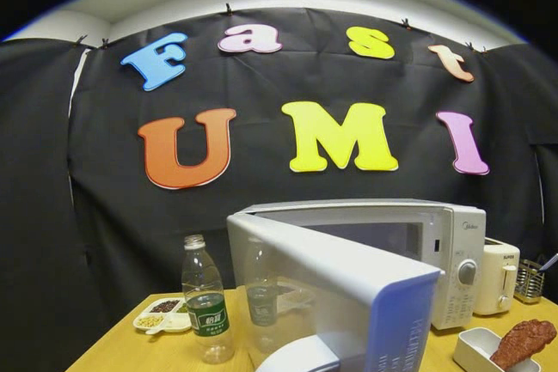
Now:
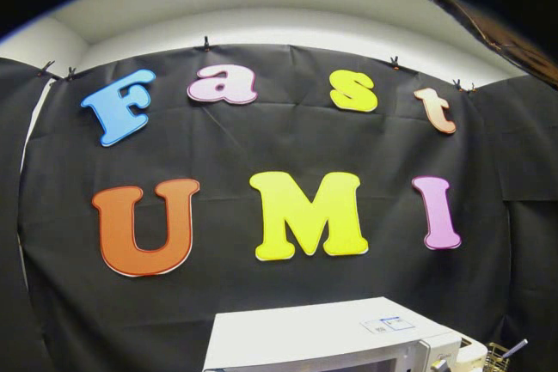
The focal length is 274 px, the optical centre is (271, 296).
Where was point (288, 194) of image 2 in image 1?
[318, 119]
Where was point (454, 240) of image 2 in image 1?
[482, 168]
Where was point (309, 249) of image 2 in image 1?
[341, 163]
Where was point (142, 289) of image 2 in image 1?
[183, 201]
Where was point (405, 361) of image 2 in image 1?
[432, 229]
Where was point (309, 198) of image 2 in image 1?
[338, 122]
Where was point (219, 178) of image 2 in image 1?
[253, 107]
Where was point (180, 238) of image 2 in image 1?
[219, 154]
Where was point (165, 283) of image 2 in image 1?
[205, 195]
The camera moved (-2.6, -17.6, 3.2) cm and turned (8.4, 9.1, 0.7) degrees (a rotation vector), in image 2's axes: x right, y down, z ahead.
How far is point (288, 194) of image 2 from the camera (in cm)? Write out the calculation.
Match in image 1: (318, 119)
Lens distortion: too large to triangulate
Depth ≈ 70.5 cm
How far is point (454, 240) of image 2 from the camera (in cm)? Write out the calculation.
Match in image 1: (482, 168)
Lens distortion: too large to triangulate
Depth ≈ 78.1 cm
